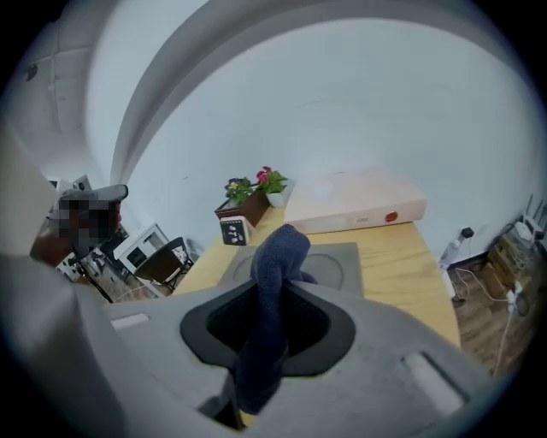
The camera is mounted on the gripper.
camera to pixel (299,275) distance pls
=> Approx. 10.7 centimeters
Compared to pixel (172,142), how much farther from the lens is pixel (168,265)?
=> Approx. 27.6 centimeters
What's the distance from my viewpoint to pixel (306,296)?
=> Approx. 7.4 centimeters
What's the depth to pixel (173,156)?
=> Approx. 59.4 centimeters
